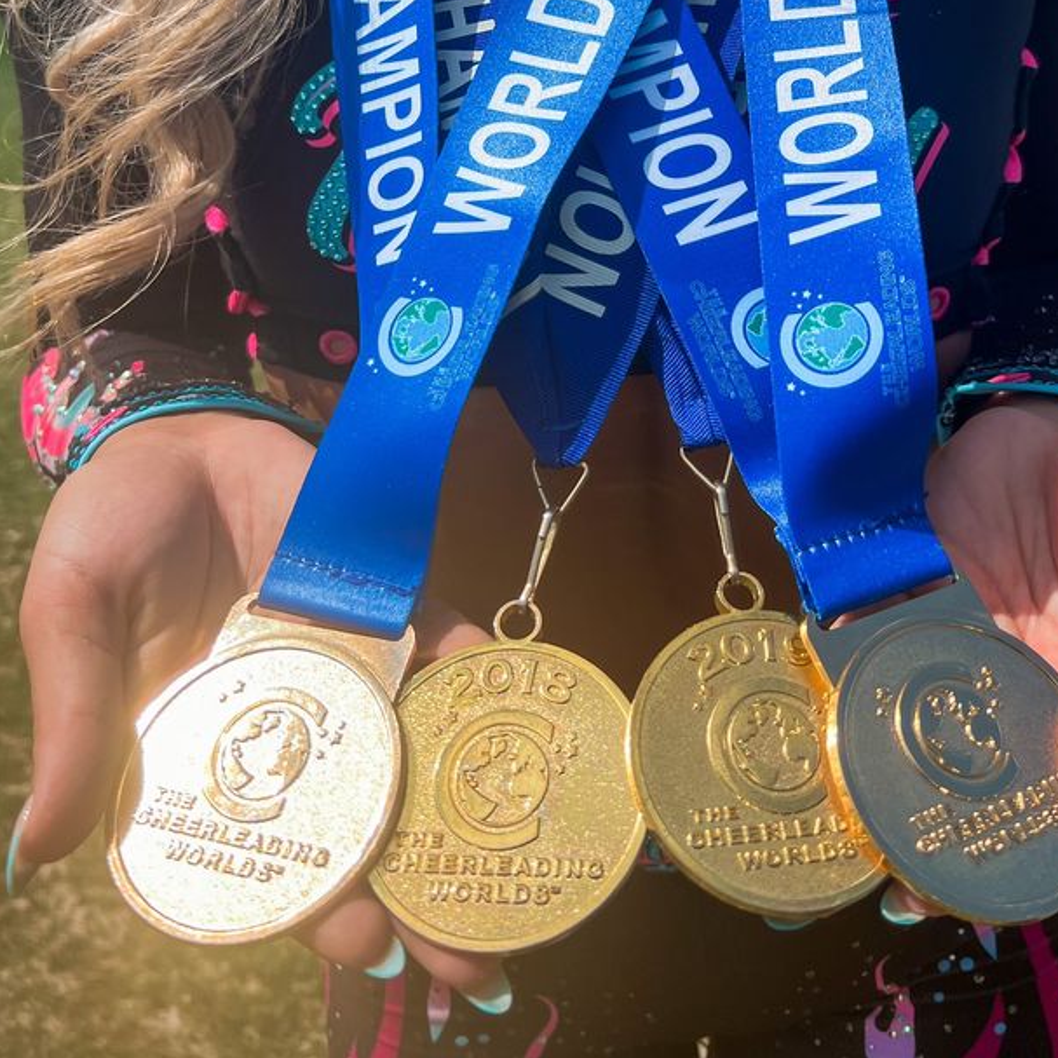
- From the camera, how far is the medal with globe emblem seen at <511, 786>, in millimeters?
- Approximately 654 millimeters.
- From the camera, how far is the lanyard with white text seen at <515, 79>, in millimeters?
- Approximately 728 millimeters.
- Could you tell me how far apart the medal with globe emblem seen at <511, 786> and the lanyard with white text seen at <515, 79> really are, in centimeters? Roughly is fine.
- Just about 22 centimeters.
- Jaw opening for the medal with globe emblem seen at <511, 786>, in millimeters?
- That'd be about 66 millimeters.
